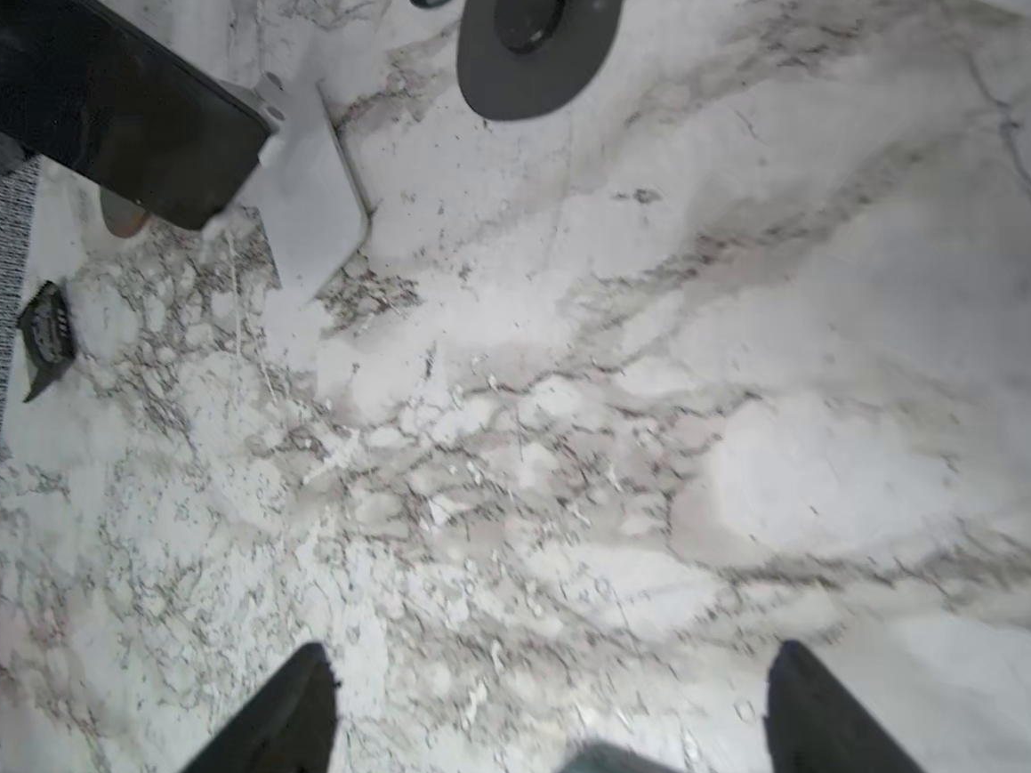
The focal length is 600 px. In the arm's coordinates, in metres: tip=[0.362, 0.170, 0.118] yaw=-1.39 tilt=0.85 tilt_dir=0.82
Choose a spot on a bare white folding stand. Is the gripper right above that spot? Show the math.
Bare white folding stand: at (300, 189)
Going straight down, the gripper lands at: (733, 573)
Gap right in the image ~ -0.213 m
Gap up in the image ~ 0.164 m
Image right, in the arm's axes = (cos(yaw), sin(yaw)) = (cos(-1.39), sin(-1.39)) = (0.180, -0.984)
Image up, in the arm's axes = (-sin(yaw), cos(yaw)) = (0.984, 0.180)
Move = gap right * image right + gap up * image up = -0.213 * (0.180, -0.984) + 0.164 * (0.984, 0.180) = (0.123, 0.239) m
Target = tip + move = (0.362, 0.170) + (0.123, 0.239) = (0.485, 0.409) m
Distance to move = sqrt(0.123**2 + 0.239**2) = 0.269 m
Lined up (within 0.02 m)? 0.269 >= 0.02, so no
